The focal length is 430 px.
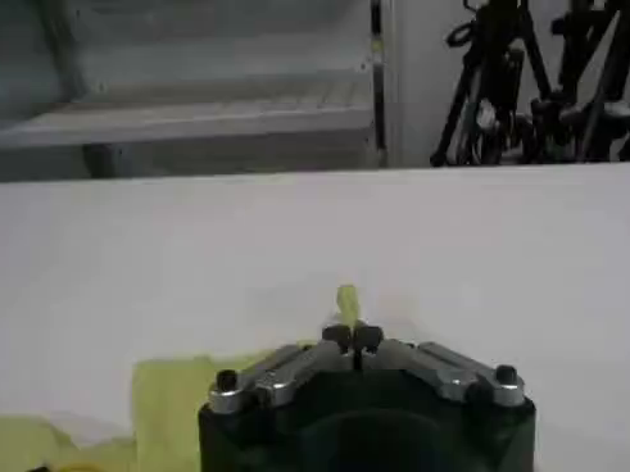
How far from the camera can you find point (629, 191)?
0.332 m

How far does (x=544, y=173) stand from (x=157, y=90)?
110.6cm

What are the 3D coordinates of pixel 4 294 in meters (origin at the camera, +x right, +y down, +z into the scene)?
(-0.225, 0.042, 0.319)

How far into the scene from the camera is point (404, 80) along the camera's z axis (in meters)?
1.264

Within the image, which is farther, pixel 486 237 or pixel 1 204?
pixel 1 204

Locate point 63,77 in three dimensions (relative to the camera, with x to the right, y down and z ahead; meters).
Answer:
(-0.725, -0.456, 1.275)

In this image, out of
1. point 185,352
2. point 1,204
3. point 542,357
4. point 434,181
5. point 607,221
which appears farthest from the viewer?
point 1,204

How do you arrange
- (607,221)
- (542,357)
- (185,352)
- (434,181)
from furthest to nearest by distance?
1. (434,181)
2. (607,221)
3. (185,352)
4. (542,357)

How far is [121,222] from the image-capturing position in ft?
1.304

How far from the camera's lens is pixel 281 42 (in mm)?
1153

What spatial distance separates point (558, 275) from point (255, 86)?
39.21 inches

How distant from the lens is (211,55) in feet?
3.947

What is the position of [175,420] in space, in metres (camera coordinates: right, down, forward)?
(-0.066, 0.088, 0.204)

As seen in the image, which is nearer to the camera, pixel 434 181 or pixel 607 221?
pixel 607 221

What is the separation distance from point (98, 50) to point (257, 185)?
110.6 cm

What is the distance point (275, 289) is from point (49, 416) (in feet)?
0.446

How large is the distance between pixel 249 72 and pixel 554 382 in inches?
46.40

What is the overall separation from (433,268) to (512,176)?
0.164 metres

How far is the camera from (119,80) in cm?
128.4

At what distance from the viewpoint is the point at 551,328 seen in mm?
220

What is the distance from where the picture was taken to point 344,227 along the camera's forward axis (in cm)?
34.0

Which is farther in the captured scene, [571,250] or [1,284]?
[1,284]

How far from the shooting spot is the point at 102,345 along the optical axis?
10.08 inches
